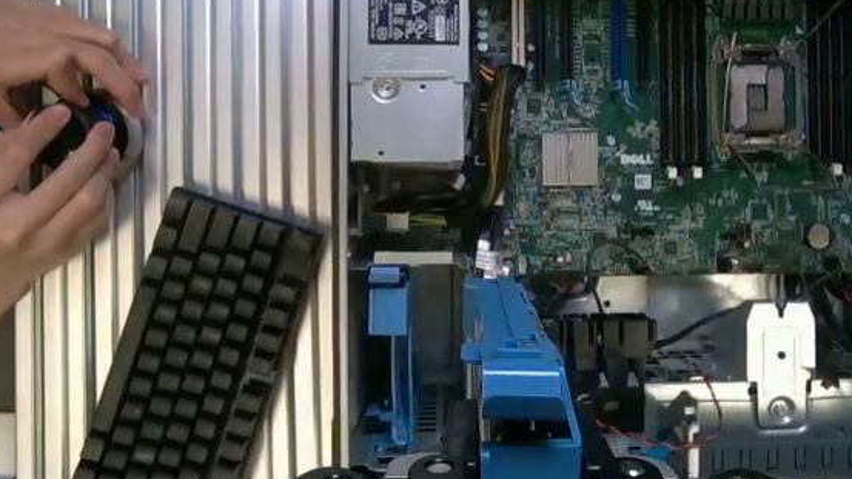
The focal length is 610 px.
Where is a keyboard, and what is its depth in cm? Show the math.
Position in the image: (190, 364)
Edges: (113, 365), (261, 416)
Span in the image = √((261 - 113)² + (416 - 365)²) = 157 px
Physical span ≈ 11.7 cm
Depth = focal length · physical span / span in the image = 610 · 11.7 / 157 = 45.5 cm
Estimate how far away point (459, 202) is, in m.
0.413
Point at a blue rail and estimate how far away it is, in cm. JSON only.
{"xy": [518, 427], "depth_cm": 11.3}
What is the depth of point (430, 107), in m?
0.334
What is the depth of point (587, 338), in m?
0.417
